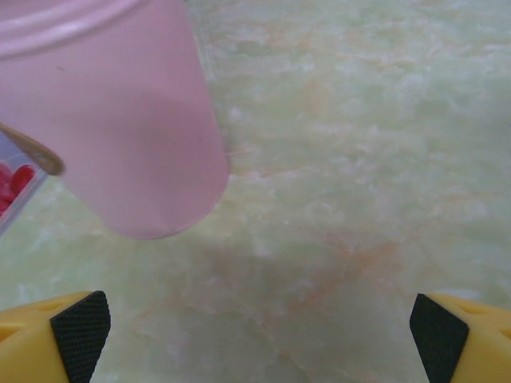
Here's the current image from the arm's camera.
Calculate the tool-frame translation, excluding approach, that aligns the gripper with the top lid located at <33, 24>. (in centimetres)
Move 7.0 centimetres to the left and 7.1 centimetres up.
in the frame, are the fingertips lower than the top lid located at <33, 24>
Yes.
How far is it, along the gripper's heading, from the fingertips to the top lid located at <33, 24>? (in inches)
That'd be 1.5 inches.
